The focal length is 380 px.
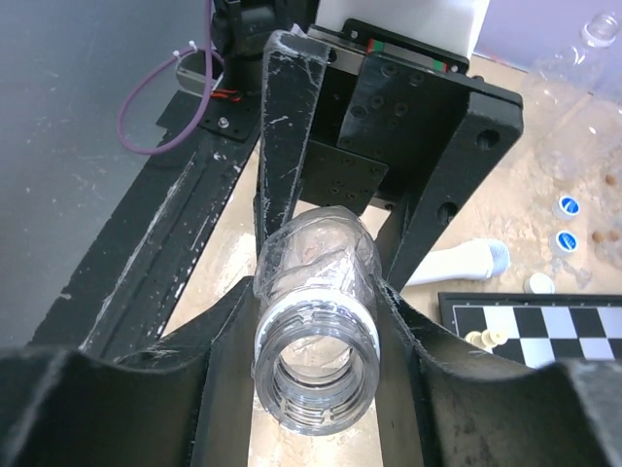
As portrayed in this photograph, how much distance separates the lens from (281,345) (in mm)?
109

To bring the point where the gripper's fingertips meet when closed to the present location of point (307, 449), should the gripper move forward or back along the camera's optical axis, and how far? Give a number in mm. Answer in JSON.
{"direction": "forward", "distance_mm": 214}

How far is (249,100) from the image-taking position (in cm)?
51.9

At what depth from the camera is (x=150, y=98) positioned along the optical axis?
50.6cm

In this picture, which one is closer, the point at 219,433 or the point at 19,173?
the point at 219,433

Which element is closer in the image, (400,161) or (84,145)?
(400,161)

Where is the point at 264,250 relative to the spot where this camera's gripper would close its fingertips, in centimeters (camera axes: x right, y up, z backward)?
(-2.0, 1.4, -0.1)

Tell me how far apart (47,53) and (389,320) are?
63.2 cm

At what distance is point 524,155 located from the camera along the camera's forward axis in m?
0.555

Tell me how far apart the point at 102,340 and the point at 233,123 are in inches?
11.84

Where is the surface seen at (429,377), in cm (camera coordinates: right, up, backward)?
(1.9, -2.4, -6.6)

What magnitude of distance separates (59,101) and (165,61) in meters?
0.147

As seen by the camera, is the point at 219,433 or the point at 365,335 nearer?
the point at 219,433

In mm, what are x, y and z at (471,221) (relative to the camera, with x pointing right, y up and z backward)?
(199, 23, -495)

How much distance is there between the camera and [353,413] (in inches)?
4.59

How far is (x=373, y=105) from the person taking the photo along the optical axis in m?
0.149

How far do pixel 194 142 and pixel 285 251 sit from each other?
397mm

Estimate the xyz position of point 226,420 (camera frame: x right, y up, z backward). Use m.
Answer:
(-0.021, -0.042, -0.088)

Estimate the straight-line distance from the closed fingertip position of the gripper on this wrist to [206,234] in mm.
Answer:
319

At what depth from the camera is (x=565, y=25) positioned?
60.5 cm

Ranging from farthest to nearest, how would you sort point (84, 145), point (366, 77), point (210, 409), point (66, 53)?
point (66, 53)
point (84, 145)
point (366, 77)
point (210, 409)

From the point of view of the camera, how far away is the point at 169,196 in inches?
17.74

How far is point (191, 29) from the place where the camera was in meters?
0.571

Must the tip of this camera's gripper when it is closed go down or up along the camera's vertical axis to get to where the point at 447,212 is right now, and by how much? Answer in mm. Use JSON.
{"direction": "up", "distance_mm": 29}

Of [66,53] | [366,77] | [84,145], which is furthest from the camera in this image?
[66,53]

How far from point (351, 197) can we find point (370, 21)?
0.083 metres

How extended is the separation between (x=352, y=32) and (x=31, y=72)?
550mm
